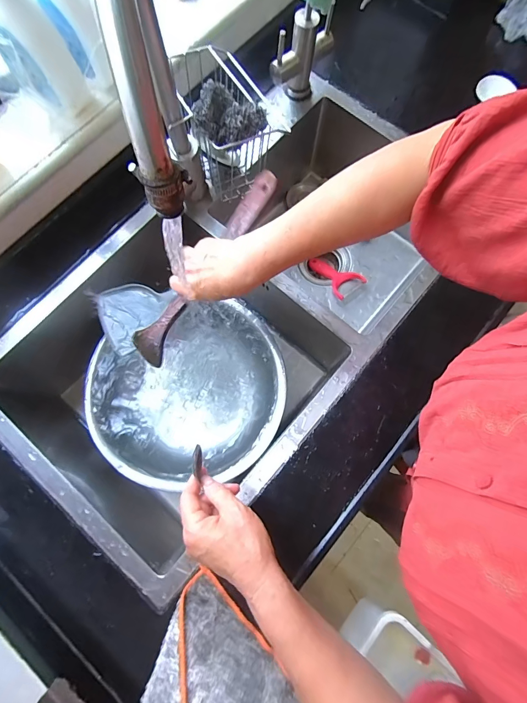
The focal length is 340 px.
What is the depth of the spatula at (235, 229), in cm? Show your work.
Endpoints: (266, 170), (142, 357)
True span ≈ 29.4 cm
Span in pixels = sqrt((266 - 142)^2 + (357 - 170)^2) = 224 px
Distance from the camera = focal length * true span / span in pixels = 340 * 29.4 / 224 = 44.6 cm
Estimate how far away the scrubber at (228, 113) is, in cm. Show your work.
Endpoints: (200, 89), (266, 128)
True span ≈ 9.4 cm
Span in pixels = sqrt((266 - 200)^2 + (128 - 89)^2) = 77 px
Distance from the camera = focal length * true span / span in pixels = 340 * 9.4 / 77 = 41.5 cm
